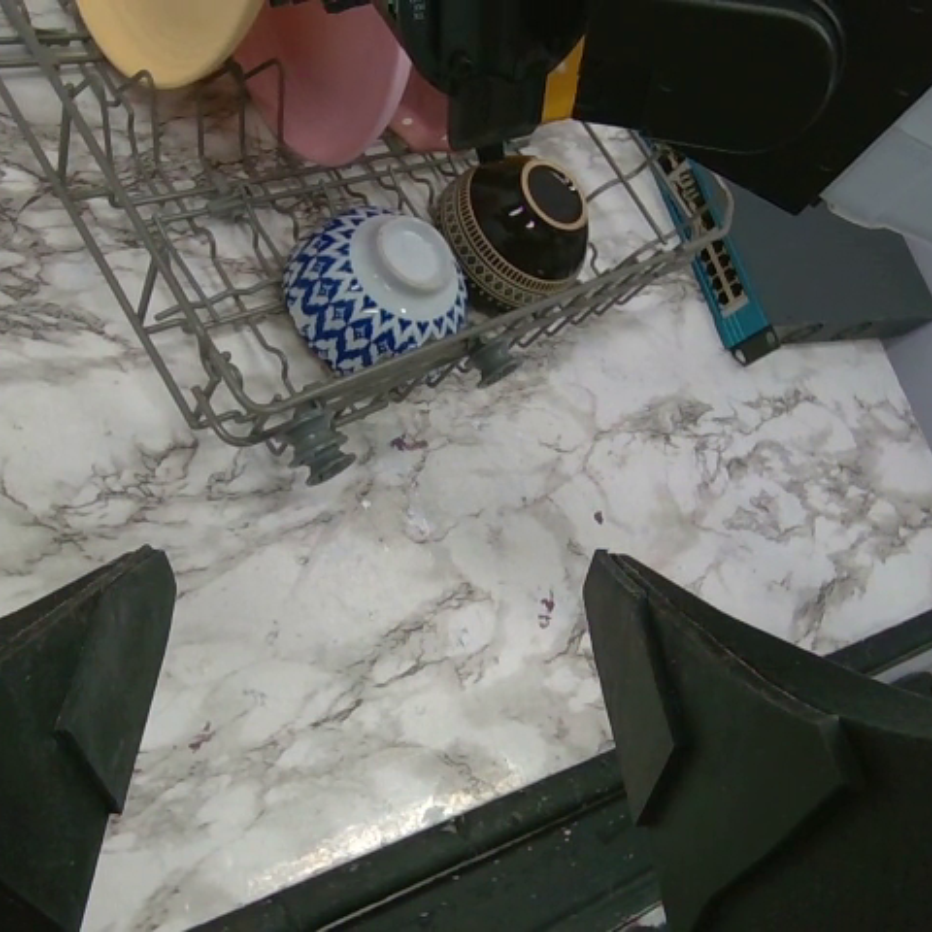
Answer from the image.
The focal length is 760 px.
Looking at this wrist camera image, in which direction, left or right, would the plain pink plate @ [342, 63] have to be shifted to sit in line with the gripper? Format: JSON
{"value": "right"}

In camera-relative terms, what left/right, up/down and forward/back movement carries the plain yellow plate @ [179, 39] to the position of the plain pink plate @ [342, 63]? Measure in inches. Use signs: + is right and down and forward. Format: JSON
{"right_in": 3.5, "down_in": 0.2, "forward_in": 0.6}

